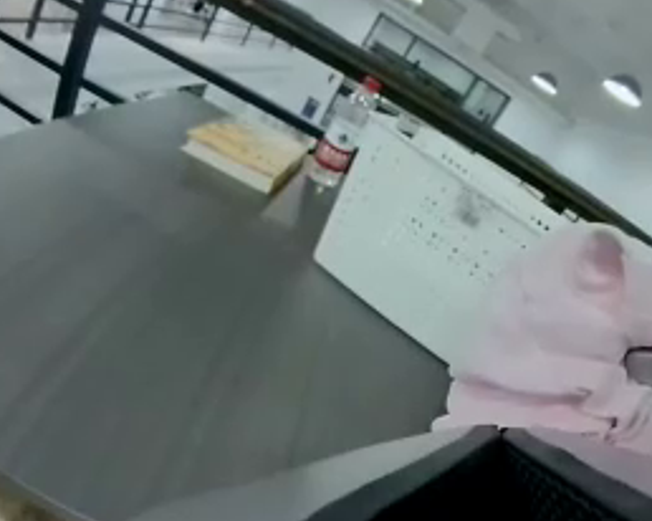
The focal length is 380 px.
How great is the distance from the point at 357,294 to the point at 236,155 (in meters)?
0.316

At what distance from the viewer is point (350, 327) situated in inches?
18.22

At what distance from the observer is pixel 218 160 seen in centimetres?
64.7

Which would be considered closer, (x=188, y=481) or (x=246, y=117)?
(x=188, y=481)

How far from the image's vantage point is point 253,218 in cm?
57.7

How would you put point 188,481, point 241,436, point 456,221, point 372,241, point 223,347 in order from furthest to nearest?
point 372,241 → point 456,221 → point 223,347 → point 241,436 → point 188,481

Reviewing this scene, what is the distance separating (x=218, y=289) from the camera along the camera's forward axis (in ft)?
1.413

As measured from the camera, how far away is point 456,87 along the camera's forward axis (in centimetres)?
585.6

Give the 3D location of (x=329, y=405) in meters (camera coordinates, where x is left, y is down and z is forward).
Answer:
(0.002, 0.132, 0.356)

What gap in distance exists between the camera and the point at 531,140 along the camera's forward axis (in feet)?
18.189

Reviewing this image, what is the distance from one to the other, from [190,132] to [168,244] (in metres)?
0.267

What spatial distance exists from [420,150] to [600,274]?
23.3 cm

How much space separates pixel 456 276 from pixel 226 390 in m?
0.278

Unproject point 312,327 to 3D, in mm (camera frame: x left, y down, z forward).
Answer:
(17, 73, 437)

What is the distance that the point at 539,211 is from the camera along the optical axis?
0.547 metres

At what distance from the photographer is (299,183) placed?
0.749 m

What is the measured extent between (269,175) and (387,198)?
0.275 meters

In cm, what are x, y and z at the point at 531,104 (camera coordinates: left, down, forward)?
(-327.3, -268.6, 546.9)

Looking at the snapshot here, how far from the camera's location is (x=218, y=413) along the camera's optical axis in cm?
31.2

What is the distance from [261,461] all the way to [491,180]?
477 mm

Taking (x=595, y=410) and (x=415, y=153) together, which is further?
(x=415, y=153)

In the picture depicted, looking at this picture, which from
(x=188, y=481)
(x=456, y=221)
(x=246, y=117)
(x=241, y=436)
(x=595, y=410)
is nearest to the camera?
(x=595, y=410)
